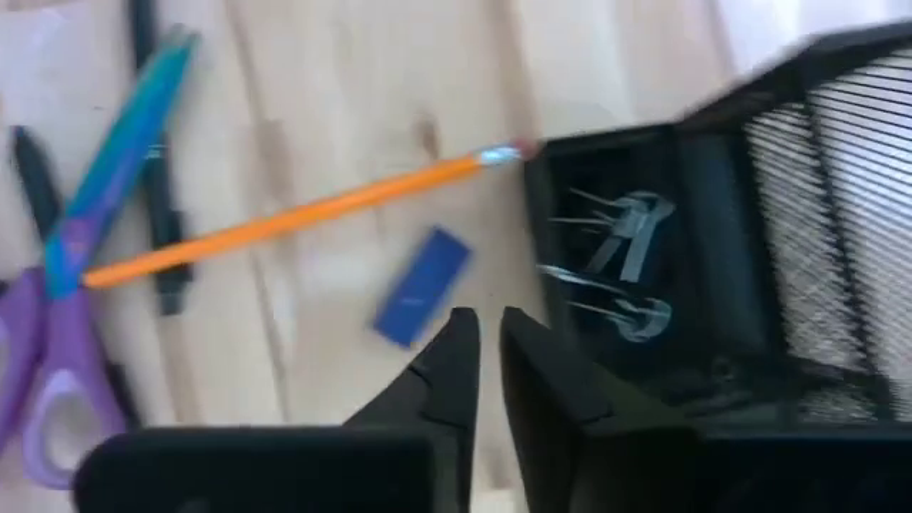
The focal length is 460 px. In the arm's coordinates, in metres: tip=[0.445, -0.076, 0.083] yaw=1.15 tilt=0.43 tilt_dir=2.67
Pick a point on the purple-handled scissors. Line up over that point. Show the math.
Purple-handled scissors: pixel (71, 285)
Going straight down, the gripper lands at: (473, 314)
Error right in the picture ≈ -0.158 m
Error up in the picture ≈ 0.012 m
Picture right, in the arm's axes = (cos(yaw), sin(yaw)) = (cos(1.15), sin(1.15)) = (0.408, 0.913)
Picture up, in the arm's axes = (-sin(yaw), cos(yaw)) = (-0.913, 0.408)
Move = error right × picture right + error up × picture up = -0.158 × (0.408, 0.913) + 0.012 × (-0.913, 0.408) = (-0.075, -0.139) m
New position = tip + move = (0.445, -0.076) + (-0.075, -0.139) = (0.370, -0.215) m
Length of the move = √((-0.075)² + (-0.139)²) = 0.158 m
Lined up before moving (within 0.02 m)? 0.158 ≥ 0.02, so no
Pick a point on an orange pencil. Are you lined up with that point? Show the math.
Orange pencil: pixel (285, 221)
Going straight down, the gripper lands at: (473, 314)
Error right in the picture ≈ -0.080 m
Error up in the picture ≈ 0.040 m
Picture right, in the arm's axes = (cos(yaw), sin(yaw)) = (cos(1.15), sin(1.15)) = (0.408, 0.913)
Picture up, in the arm's axes = (-sin(yaw), cos(yaw)) = (-0.913, 0.408)
Move = error right × picture right + error up × picture up = -0.080 × (0.408, 0.913) + 0.040 × (-0.913, 0.408) = (-0.069, -0.057) m
New position = tip + move = (0.445, -0.076) + (-0.069, -0.057) = (0.376, -0.133) m
Length of the move = √((-0.069)² + (-0.057)²) = 0.089 m
Lined up (within 0.02 m)? 0.089 ≥ 0.02, so no
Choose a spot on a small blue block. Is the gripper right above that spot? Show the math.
Small blue block: pixel (421, 285)
Going straight down, the gripper lands at: (473, 314)
Error right in the picture ≈ -0.023 m
Error up in the picture ≈ 0.013 m
Picture right, in the arm's axes = (cos(yaw), sin(yaw)) = (cos(1.15), sin(1.15)) = (0.408, 0.913)
Picture up, in the arm's axes = (-sin(yaw), cos(yaw)) = (-0.913, 0.408)
Move = error right × picture right + error up × picture up = -0.023 × (0.408, 0.913) + 0.013 × (-0.913, 0.408) = (-0.021, -0.016) m
New position = tip + move = (0.445, -0.076) + (-0.021, -0.016) = (0.424, -0.092) m
Length of the move = √((-0.021)² + (-0.016)²) = 0.026 m
Lined up (within 0.02 m)? 0.026 ≥ 0.02, so no
